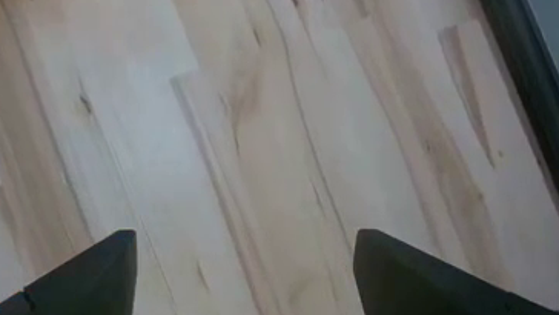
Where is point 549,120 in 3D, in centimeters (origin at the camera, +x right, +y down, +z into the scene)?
(19.1, -2.6, 39.2)

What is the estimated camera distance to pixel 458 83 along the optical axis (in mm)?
380

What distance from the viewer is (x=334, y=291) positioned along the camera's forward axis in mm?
319

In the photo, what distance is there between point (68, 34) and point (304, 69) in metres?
0.151

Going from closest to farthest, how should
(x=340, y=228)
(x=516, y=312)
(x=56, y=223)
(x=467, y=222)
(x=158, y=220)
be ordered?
(x=516, y=312)
(x=56, y=223)
(x=158, y=220)
(x=340, y=228)
(x=467, y=222)

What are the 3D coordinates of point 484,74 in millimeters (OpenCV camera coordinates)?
(147, -60, 390)

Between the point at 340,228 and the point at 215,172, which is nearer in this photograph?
the point at 215,172

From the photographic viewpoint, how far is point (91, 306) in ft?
0.232

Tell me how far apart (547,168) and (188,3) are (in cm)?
28.7

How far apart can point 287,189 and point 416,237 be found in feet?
0.315

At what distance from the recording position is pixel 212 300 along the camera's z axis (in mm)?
288

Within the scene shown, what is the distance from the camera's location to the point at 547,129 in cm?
39.4

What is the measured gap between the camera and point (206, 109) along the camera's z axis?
0.304m

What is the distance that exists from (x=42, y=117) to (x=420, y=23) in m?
0.266

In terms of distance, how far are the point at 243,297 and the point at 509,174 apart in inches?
8.50

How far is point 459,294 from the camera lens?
0.255 ft

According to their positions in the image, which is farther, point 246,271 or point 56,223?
point 246,271

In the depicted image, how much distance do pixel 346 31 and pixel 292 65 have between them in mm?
48

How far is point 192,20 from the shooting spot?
30.9 centimetres

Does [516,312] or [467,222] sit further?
[467,222]

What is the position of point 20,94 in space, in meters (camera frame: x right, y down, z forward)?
(-0.146, -0.036, 0.262)

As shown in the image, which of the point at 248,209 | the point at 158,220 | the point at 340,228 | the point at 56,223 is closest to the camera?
the point at 56,223

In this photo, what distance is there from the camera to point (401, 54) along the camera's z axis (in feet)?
1.198
